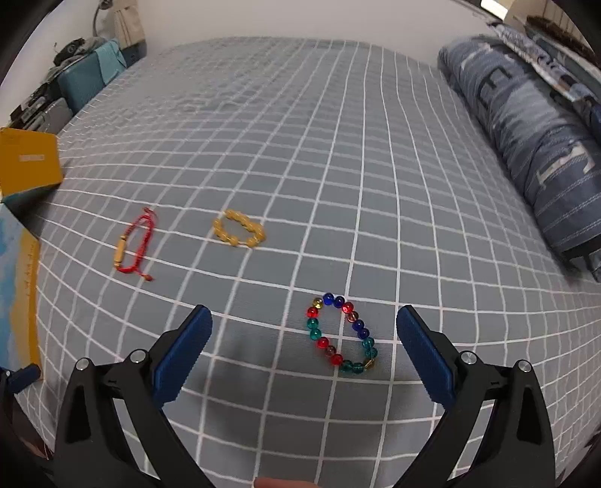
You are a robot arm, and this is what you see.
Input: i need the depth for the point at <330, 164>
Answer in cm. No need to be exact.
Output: 31
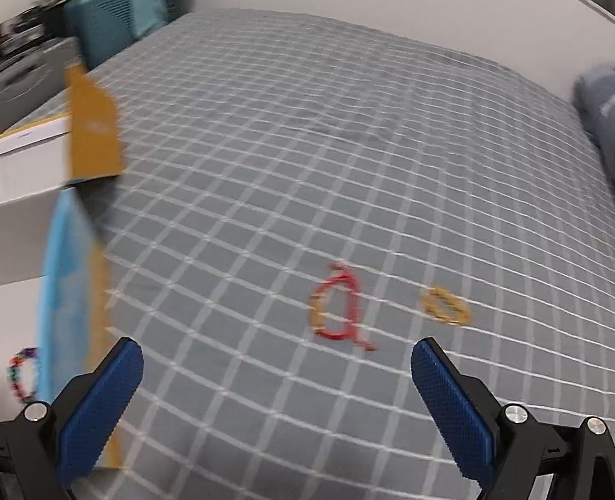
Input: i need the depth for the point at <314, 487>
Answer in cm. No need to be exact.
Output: 22
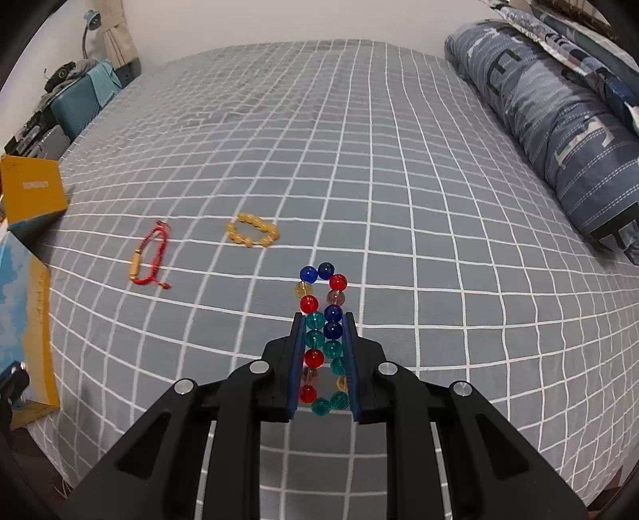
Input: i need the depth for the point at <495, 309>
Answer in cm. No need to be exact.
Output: 20
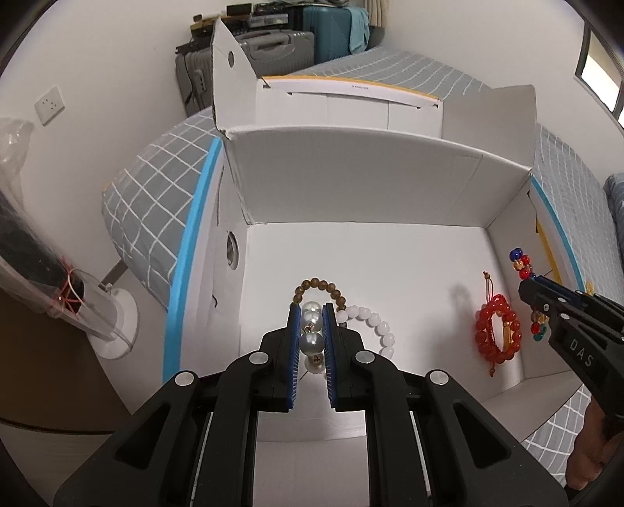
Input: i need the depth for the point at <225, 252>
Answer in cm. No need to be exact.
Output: 18
